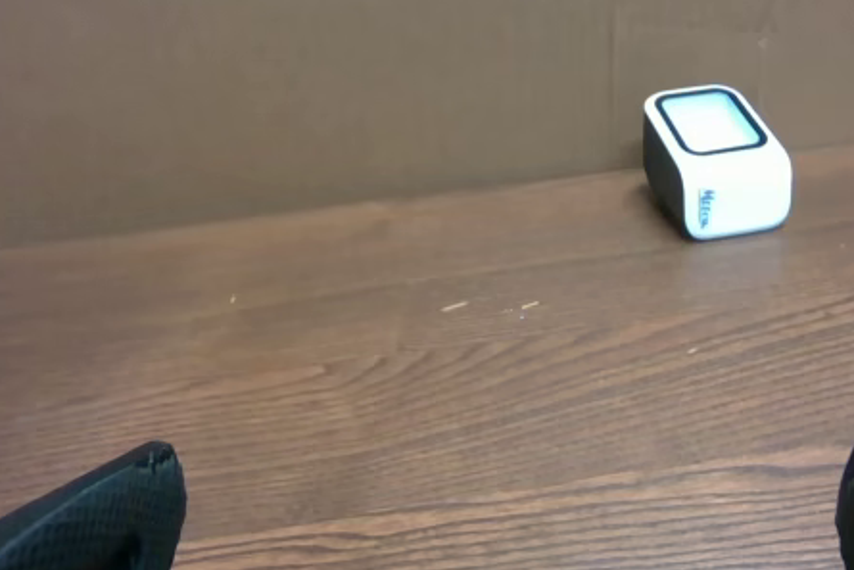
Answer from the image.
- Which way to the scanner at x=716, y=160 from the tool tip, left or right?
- right
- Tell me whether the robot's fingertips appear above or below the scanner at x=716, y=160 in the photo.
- below
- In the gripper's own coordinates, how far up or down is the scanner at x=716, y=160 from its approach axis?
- down by 7.1 centimetres
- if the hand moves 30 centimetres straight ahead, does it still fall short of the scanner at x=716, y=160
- yes
